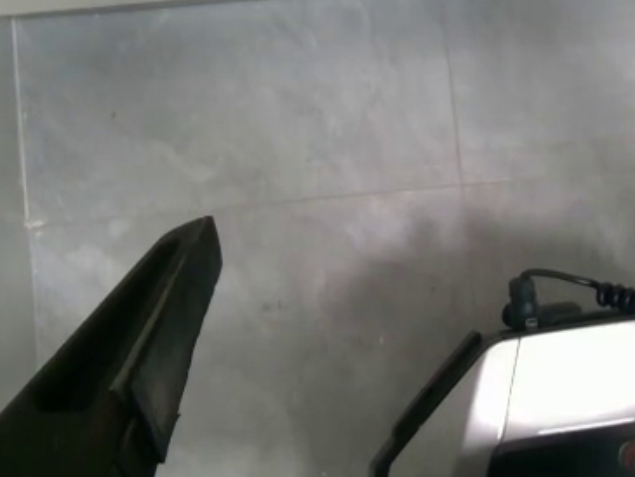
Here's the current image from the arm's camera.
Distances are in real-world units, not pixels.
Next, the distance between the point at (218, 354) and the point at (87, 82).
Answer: 14.9 in.
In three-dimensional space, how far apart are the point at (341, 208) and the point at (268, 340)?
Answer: 7.5 in.
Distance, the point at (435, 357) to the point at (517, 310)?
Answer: 8.7 in.
